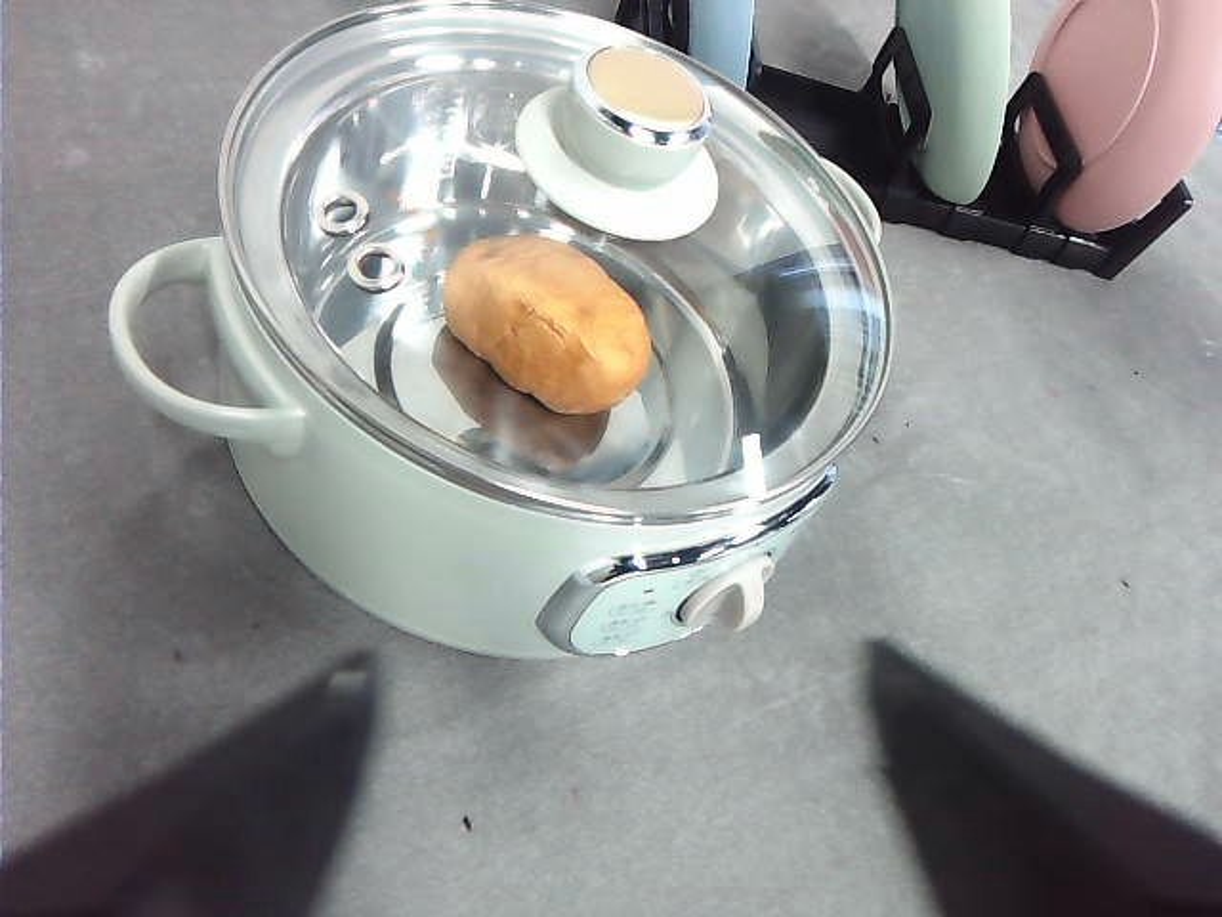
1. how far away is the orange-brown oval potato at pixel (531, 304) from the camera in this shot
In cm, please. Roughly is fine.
34 centimetres
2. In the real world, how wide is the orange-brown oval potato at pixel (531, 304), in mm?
61 millimetres
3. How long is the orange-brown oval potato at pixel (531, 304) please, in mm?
90 millimetres
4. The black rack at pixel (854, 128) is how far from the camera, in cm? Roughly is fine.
66 centimetres
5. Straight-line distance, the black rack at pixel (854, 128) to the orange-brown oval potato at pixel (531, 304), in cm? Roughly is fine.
42 centimetres
